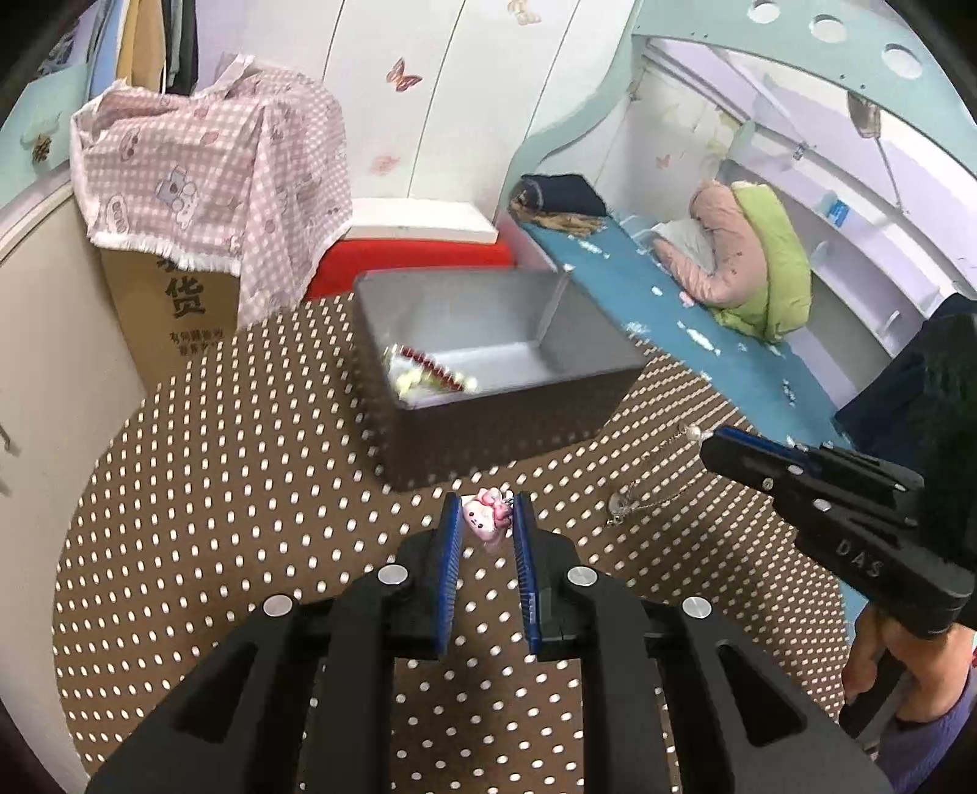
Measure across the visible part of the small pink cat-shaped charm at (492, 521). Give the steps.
Real span ~ 1.8 cm
Edges: (476, 496), (503, 537)
Span in the image = sqrt((503 - 476)**2 + (537 - 496)**2) = 49 px
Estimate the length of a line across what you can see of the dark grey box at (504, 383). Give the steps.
Real span ~ 11.6 cm
Edges: (476, 269), (523, 458)
Span in the image = sqrt((523 - 476)**2 + (458 - 269)**2) = 195 px
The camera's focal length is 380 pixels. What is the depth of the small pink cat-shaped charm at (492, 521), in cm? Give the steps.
Depth = focal length * real span / span in the image = 380 * 1.8 / 49 = 14.0 cm
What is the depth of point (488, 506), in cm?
13.5
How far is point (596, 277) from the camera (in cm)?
111.3
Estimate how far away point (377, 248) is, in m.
1.076
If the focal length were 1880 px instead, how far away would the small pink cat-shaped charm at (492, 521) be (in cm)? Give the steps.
Depth = focal length * real span / span in the image = 1880 * 1.8 / 49 = 69.1 cm
